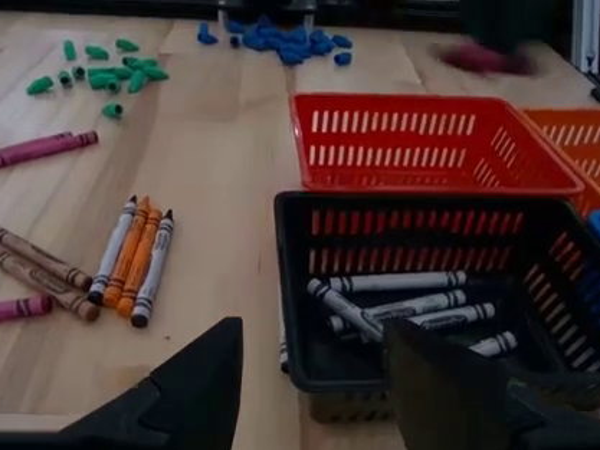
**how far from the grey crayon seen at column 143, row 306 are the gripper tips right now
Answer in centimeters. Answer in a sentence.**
I'd put it at 15.2 cm.

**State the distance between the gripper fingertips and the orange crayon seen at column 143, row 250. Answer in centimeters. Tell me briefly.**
approx 18.4 cm

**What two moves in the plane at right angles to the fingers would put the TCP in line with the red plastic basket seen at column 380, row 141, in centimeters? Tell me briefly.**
About 6.2 cm to the right and 2.1 cm up.

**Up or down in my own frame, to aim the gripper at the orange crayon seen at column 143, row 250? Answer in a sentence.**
For pointing at the orange crayon seen at column 143, row 250, the required vertical shift in the gripper's own frame is down.

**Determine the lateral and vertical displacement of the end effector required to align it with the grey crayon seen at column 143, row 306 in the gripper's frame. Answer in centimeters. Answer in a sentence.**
In the end effector's frame, pointing the fingers straight at the grey crayon seen at column 143, row 306 calls for a shift of 8.0 cm to the left and 4.9 cm down.

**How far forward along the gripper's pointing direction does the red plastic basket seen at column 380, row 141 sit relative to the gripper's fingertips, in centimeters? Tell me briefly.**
24.8 cm along the approach axis.

